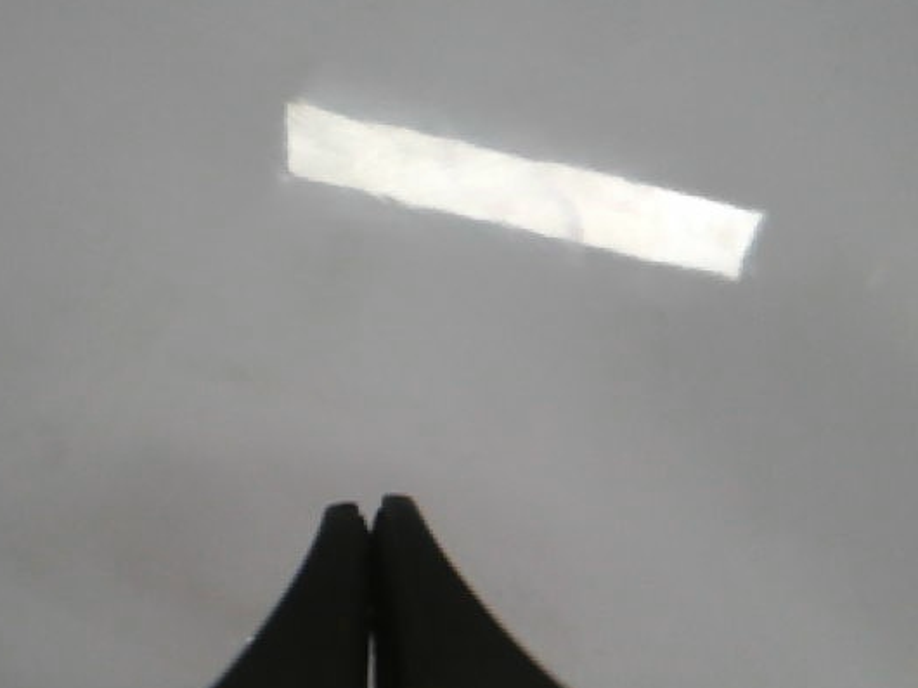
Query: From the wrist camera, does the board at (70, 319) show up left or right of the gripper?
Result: The answer is left.
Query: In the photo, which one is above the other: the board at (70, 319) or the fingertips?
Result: In the photo, the board at (70, 319) is above the fingertips.
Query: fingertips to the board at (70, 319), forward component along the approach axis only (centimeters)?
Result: The board at (70, 319): 9.9 cm.
